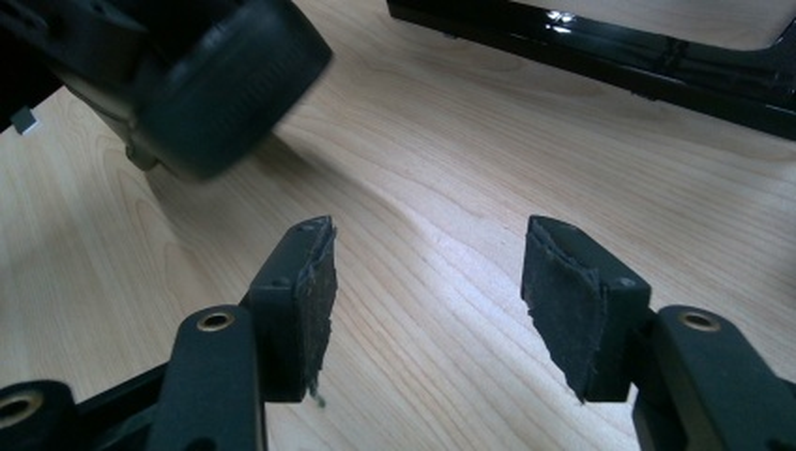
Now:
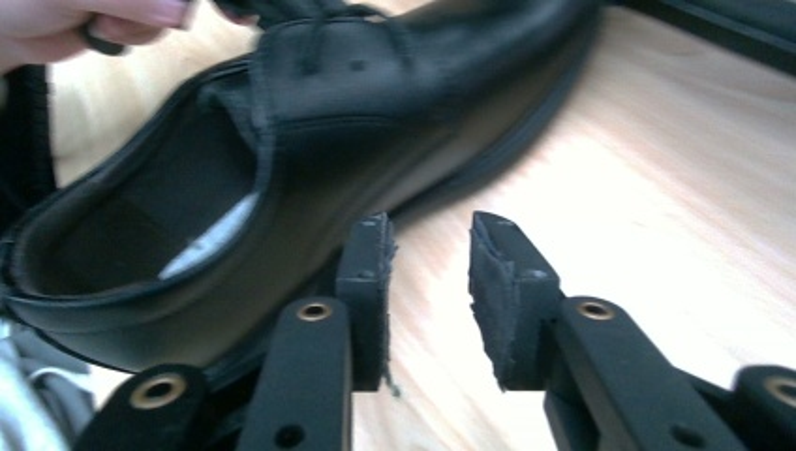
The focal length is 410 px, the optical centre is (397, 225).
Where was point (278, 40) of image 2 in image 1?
moved
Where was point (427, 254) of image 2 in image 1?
hidden
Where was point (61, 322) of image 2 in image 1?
out of view
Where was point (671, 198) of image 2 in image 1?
[503, 188]
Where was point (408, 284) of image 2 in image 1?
hidden
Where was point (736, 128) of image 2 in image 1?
[550, 122]
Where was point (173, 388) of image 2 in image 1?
on the gripper
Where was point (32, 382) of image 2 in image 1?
out of view
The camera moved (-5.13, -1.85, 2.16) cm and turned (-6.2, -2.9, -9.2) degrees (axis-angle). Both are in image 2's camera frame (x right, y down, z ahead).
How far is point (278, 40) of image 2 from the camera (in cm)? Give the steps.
Same point in image 1: it moved, so can't triangulate
Estimated depth ≈ 12.3 cm
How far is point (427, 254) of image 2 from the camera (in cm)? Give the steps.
Same point in image 1: hidden, so can't triangulate
Estimated depth ≈ 19.3 cm
